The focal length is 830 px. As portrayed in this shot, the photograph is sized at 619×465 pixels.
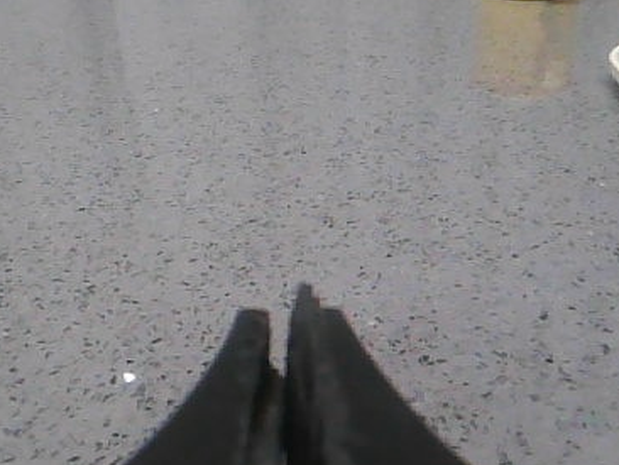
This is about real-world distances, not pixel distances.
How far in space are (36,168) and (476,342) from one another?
8.13 inches

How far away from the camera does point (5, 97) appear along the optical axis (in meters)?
0.43

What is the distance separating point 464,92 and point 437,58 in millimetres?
53

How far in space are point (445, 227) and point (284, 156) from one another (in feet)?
0.28

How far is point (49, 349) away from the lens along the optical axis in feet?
0.79

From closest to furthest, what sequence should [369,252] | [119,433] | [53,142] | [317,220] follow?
[119,433] < [369,252] < [317,220] < [53,142]

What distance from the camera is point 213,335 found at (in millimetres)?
242

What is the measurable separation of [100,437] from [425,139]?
200 mm

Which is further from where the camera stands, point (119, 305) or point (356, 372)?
point (119, 305)

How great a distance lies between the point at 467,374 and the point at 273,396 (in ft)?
0.43

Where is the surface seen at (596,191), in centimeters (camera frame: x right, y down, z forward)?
(10.5, -1.5, 30.7)

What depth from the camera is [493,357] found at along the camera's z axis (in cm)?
22.8

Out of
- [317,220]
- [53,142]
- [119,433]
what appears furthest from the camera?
[53,142]

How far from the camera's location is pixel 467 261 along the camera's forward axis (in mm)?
270

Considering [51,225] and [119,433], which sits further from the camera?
[51,225]

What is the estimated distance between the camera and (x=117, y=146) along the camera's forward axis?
0.36 m

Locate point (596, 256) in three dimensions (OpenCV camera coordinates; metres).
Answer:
(0.091, 0.007, 0.268)

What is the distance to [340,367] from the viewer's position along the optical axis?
0.10 m

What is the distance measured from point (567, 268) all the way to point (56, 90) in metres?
0.28

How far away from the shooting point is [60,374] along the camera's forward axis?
0.23m

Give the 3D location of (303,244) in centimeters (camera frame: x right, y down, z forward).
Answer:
(-0.2, 0.4, 28.3)

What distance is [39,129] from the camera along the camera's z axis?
386 mm

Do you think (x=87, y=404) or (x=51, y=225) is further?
(x=51, y=225)
